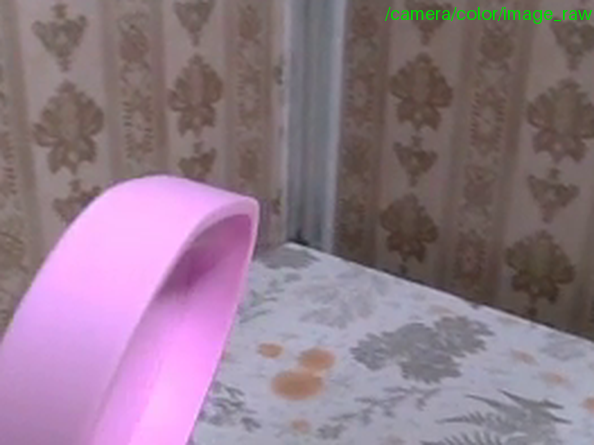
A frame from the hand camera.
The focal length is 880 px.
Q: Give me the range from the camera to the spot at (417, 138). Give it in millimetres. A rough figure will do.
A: That's 862 mm.
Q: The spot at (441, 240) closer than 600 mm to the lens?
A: no
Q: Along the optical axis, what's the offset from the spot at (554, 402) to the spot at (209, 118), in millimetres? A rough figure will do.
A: It's 184 mm farther away.
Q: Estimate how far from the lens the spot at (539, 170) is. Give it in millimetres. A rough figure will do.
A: Around 791 mm.
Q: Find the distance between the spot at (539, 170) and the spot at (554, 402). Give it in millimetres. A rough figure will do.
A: Estimated: 235 mm.
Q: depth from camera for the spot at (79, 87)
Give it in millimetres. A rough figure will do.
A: Around 699 mm.
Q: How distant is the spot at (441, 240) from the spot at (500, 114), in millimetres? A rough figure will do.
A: The distance is about 142 mm.
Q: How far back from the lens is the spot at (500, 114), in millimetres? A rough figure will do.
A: 800 mm.
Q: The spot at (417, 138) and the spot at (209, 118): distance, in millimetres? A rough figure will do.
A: Roughly 200 mm.
